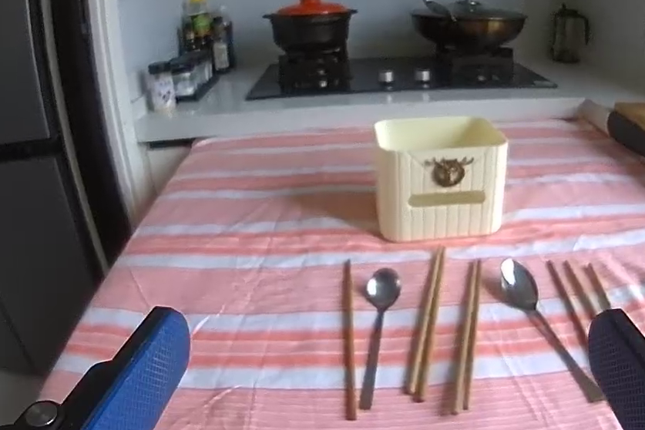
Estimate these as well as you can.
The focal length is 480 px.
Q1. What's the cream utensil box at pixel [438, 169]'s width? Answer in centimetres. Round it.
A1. 16 cm

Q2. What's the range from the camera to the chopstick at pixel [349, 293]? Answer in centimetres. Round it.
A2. 50 cm

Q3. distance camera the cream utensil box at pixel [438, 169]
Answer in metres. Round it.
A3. 0.56 m

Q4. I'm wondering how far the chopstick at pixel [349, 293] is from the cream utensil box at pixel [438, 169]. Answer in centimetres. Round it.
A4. 18 cm

